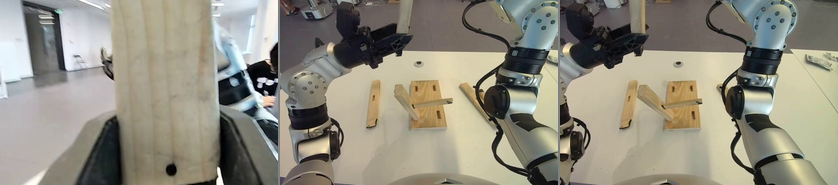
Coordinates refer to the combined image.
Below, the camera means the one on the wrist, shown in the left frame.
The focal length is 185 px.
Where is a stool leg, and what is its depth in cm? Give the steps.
Position in the image: (166, 69)
Edges: (114, 69), (215, 63)
Apparent size = sqrt((215 - 114)**2 + (69 - 63)**2) = 101 px
Physical size ~ 4.1 cm
Depth = focal length * physical size / apparent size = 185 * 4.1 / 101 = 7.5 cm
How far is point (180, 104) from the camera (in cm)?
7.6
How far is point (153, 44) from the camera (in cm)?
7.5
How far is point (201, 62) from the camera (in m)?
0.075
